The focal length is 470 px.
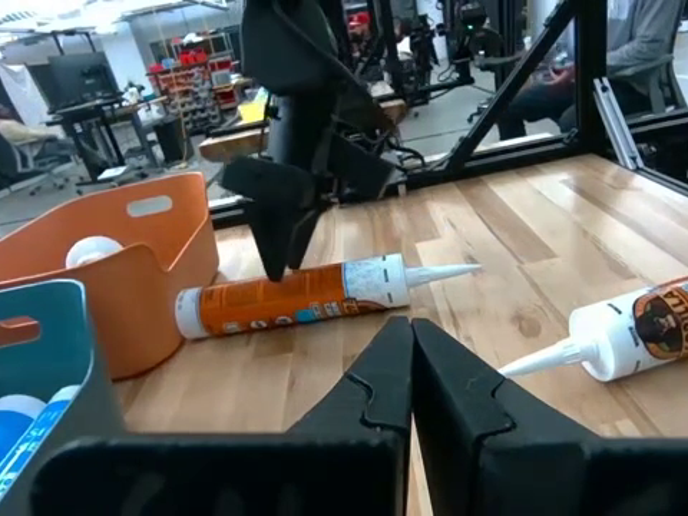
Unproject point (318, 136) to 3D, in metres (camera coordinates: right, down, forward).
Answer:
(-0.020, -0.101, 0.392)

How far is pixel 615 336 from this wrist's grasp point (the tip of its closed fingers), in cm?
22.6

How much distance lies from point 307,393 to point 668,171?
2.254ft

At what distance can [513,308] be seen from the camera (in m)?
0.40

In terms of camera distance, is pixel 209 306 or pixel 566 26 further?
pixel 566 26

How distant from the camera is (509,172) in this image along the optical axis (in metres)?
0.73

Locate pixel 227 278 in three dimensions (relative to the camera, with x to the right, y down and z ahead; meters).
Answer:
(-0.148, 0.027, 0.606)

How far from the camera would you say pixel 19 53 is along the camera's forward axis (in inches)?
164.02

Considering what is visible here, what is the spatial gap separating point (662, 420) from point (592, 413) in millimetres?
39

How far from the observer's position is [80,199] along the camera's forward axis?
0.63 metres

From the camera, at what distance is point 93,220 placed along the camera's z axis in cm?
63.2

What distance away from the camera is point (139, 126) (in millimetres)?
4079

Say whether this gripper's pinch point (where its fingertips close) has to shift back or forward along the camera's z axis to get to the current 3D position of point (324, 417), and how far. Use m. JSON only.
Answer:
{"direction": "back", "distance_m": 0.047}

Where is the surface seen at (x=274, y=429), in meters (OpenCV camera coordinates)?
(-0.050, 0.124, 0.338)

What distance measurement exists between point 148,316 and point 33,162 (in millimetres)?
4829

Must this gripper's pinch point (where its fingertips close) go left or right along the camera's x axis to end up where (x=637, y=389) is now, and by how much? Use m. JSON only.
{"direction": "right", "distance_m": 0.173}

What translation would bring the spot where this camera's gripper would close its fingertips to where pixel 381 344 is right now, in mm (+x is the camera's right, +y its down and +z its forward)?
(-11, -4, -21)

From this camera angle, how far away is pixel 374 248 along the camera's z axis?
586mm

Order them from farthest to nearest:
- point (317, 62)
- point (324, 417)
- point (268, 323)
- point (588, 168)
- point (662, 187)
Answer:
point (588, 168), point (662, 187), point (268, 323), point (317, 62), point (324, 417)

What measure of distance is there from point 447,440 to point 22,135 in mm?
5243

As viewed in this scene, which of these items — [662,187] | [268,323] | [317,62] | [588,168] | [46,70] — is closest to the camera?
[317,62]

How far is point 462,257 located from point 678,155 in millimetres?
469

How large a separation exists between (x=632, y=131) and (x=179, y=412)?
0.72 m

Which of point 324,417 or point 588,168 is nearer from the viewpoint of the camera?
point 324,417

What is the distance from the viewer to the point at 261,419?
0.35m

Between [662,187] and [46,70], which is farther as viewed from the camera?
[46,70]

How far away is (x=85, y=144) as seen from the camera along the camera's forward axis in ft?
13.82
